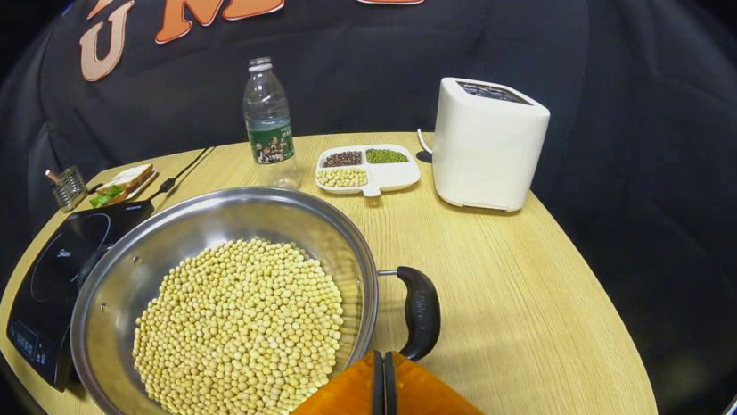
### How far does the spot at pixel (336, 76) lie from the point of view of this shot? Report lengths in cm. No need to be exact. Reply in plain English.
Somewhere near 59 cm.

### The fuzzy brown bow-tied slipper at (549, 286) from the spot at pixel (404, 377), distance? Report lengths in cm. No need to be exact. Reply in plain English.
There isn't a fuzzy brown bow-tied slipper in this view.

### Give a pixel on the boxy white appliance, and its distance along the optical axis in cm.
(487, 142), 28 cm

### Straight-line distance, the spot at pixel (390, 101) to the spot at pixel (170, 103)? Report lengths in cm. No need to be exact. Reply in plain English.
Best guess: 57 cm.

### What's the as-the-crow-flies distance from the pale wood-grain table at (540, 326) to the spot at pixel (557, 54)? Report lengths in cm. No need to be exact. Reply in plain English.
Just about 71 cm.

